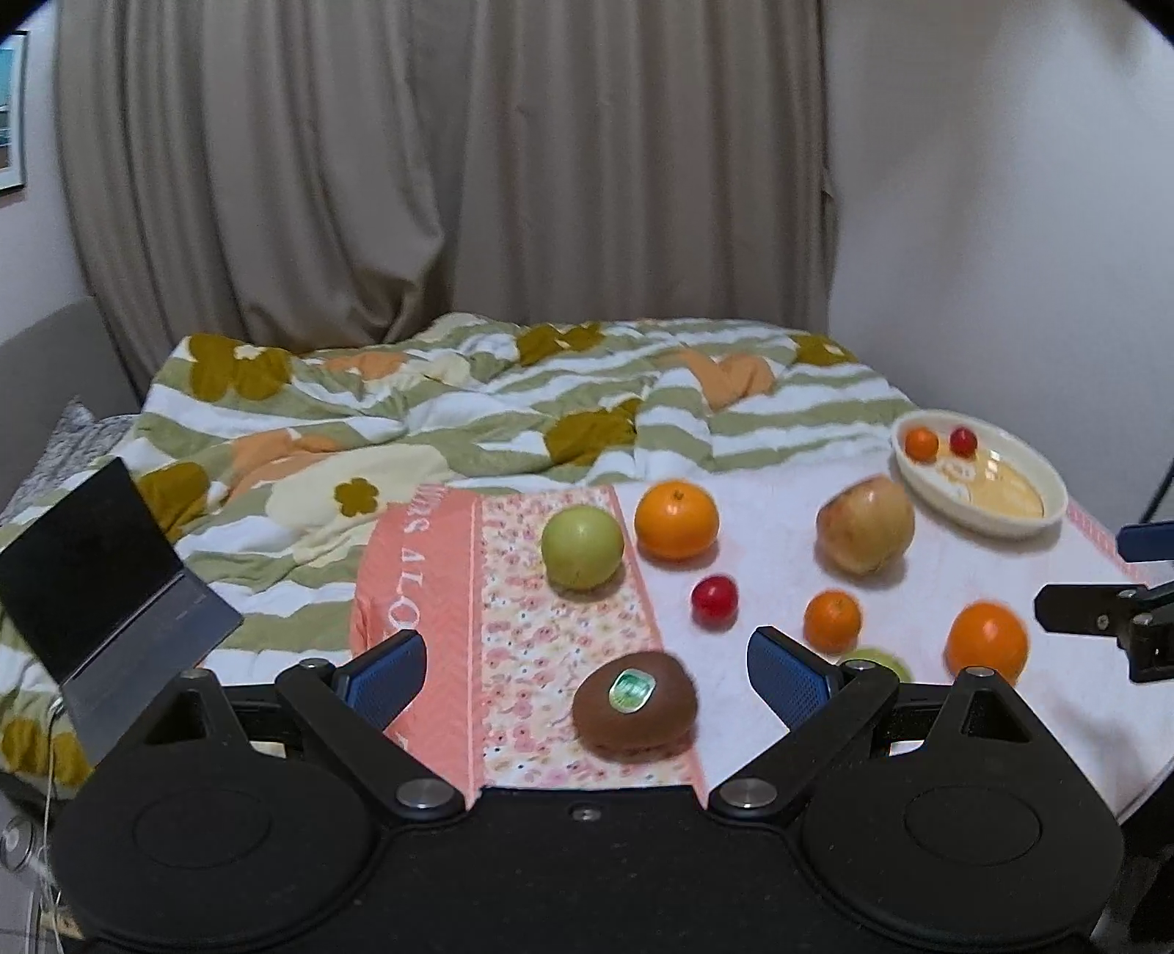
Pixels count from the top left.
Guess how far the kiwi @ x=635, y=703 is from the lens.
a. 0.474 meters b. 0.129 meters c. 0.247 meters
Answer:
c. 0.247 meters
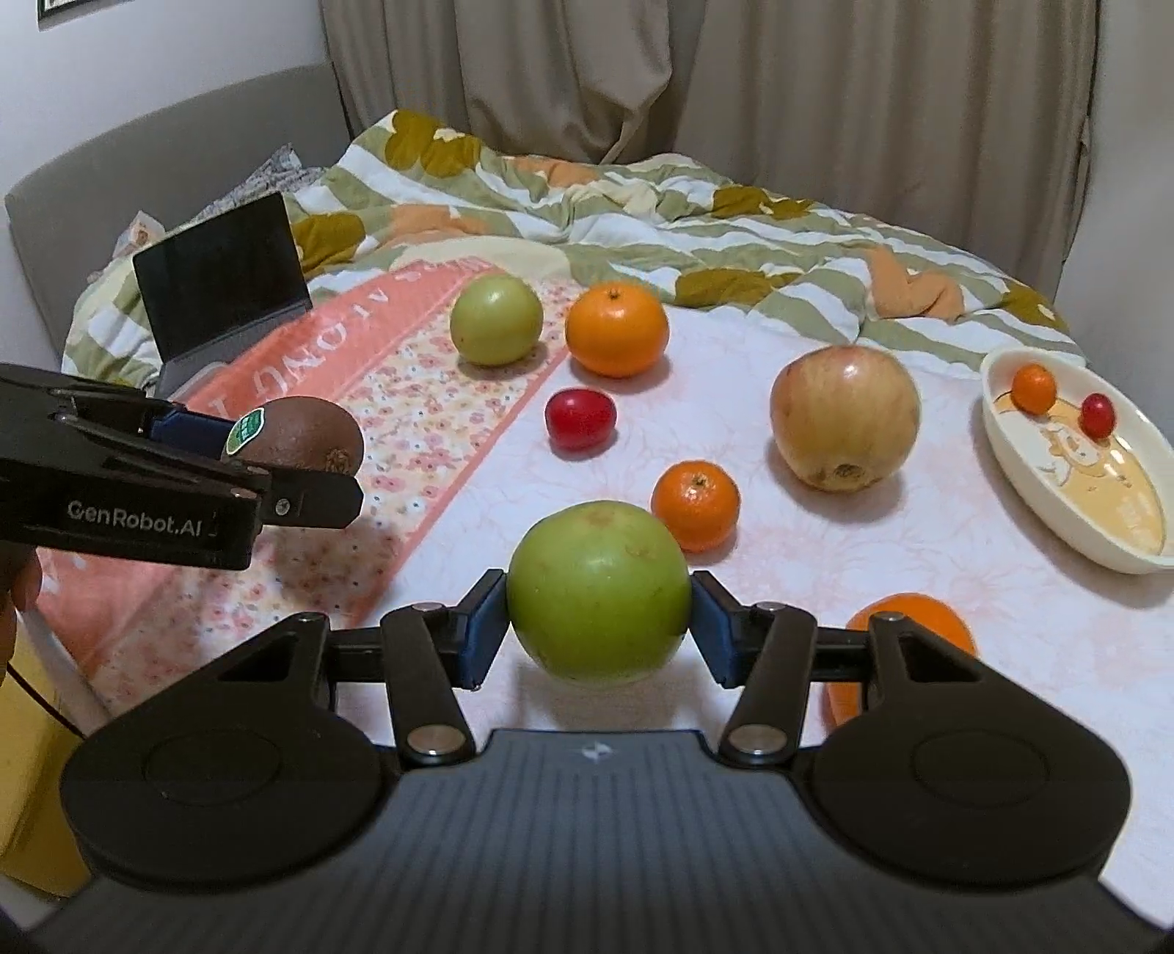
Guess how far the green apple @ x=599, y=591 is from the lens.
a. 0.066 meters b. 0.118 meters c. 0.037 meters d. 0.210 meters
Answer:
b. 0.118 meters
